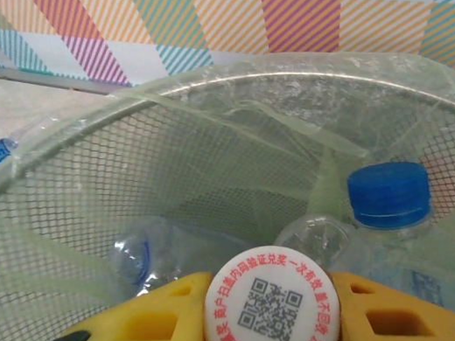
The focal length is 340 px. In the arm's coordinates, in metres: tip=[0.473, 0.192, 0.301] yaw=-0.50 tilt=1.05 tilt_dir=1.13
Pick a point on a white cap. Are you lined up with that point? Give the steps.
White cap: pixel (273, 311)
Spot straight below the gripper: (271, 294)
Gap right in the image ~ 0.003 m
Gap up in the image ~ -0.009 m
Image right, in the arm's axes = (cos(yaw), sin(yaw)) = (cos(-0.50), sin(-0.50)) = (0.878, -0.479)
Image up, in the arm's axes = (-sin(yaw), cos(yaw)) = (0.479, 0.878)
Move = gap right * image right + gap up * image up = 0.003 * (0.878, -0.479) + (-0.009) * (0.479, 0.878) = (-0.002, -0.009) m
Goal = tip + move = (0.473, 0.192) + (-0.002, -0.009) = (0.471, 0.183) m
Length of the move = sqrt((-0.002)**2 + (-0.009)**2) = 0.009 m
Lined up (within 0.02 m)? 0.009 < 0.02, so yes
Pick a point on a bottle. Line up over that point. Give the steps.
Bottle: pixel (372, 247)
Spot straight below the gripper: (271, 294)
Gap right in the image ~ 0.038 m
Gap up in the image ~ 0.030 m
Image right, in the arm's axes = (cos(yaw), sin(yaw)) = (cos(-0.50), sin(-0.50)) = (0.878, -0.479)
Image up, in the arm's axes = (-sin(yaw), cos(yaw)) = (0.479, 0.878)
Move = gap right * image right + gap up * image up = 0.038 * (0.878, -0.479) + 0.030 * (0.479, 0.878) = (0.048, 0.008) m
Goal = tip + move = (0.473, 0.192) + (0.048, 0.008) = (0.521, 0.200) m
Length of the move = sqrt(0.048**2 + 0.008**2) = 0.049 m
Lined up already (within 0.02 m)? 0.049 >= 0.02, so no
